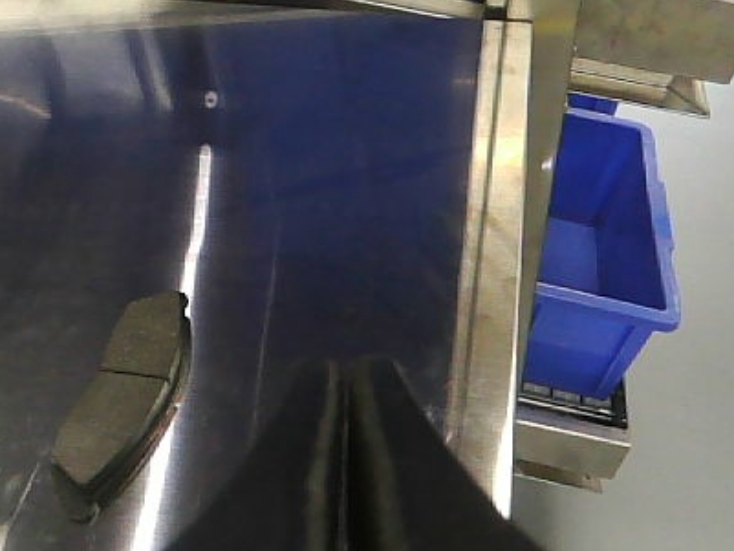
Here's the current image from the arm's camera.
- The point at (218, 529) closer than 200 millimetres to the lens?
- yep
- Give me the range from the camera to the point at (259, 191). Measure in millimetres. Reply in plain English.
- About 498 millimetres from the camera.
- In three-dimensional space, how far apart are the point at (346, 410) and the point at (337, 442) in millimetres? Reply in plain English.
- It's about 5 millimetres.
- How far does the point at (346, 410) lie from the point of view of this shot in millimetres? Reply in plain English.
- 104 millimetres from the camera.
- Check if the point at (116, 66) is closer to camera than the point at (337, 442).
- nope
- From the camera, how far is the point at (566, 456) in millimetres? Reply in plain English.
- Its depth is about 1091 millimetres.
